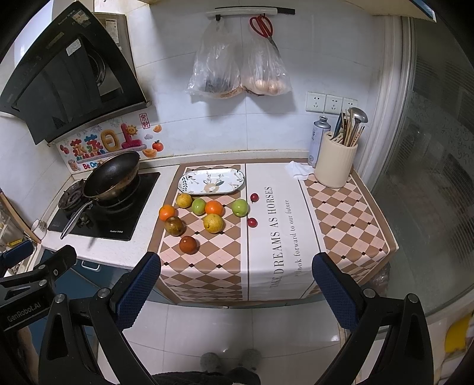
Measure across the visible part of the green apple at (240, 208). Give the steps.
True span ≈ 6.0 cm
Endpoints: (237, 199), (243, 216)
Span in pixels = √((243 − 237)² + (216 − 199)²) = 18 px
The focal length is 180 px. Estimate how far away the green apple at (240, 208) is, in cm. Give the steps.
Depth = focal length × true span ÷ span in pixels = 180 × 6.0 ÷ 18 = 60.0 cm
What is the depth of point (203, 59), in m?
0.463
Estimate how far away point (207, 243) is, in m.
0.560
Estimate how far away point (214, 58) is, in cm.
46.2
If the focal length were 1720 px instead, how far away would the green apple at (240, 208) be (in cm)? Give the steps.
Depth = focal length × true span ÷ span in pixels = 1720 × 6.0 ÷ 18 = 573.3 cm
